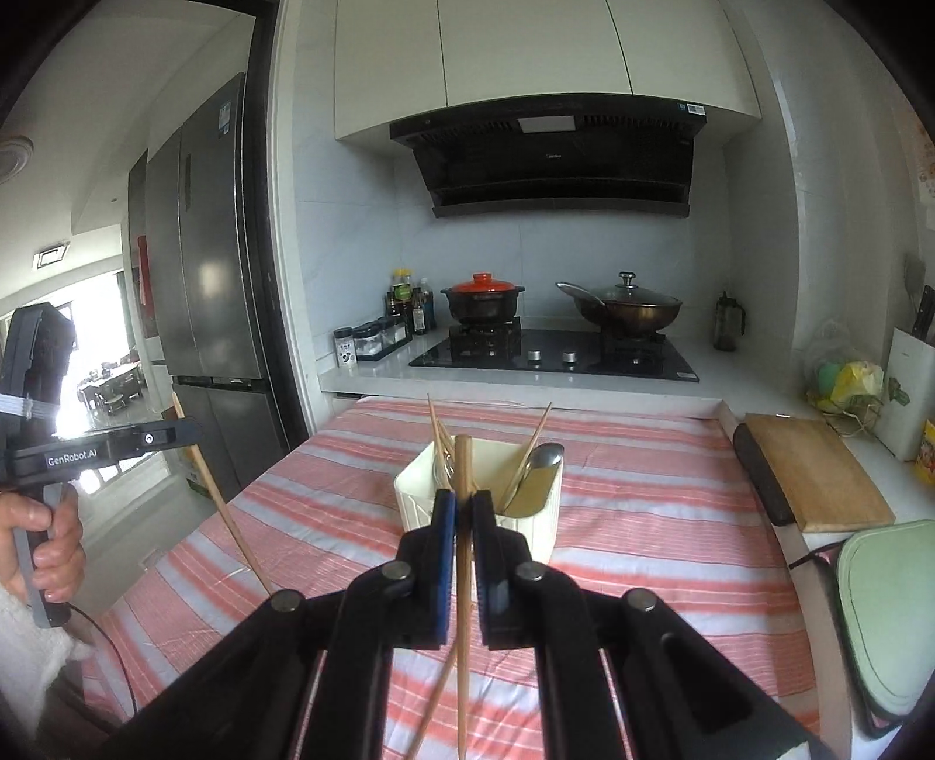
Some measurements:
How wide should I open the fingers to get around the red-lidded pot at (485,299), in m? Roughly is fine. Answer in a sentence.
In reality, the red-lidded pot at (485,299) is 0.20 metres wide.
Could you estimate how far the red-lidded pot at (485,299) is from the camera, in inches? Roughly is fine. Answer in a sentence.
The red-lidded pot at (485,299) is at a depth of 38 inches.
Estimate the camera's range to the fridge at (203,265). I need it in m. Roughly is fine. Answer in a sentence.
The fridge at (203,265) has a depth from the camera of 0.90 metres.
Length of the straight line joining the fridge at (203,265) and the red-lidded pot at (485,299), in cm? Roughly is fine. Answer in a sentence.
Going straight from the fridge at (203,265) to the red-lidded pot at (485,299) covers 94 centimetres.
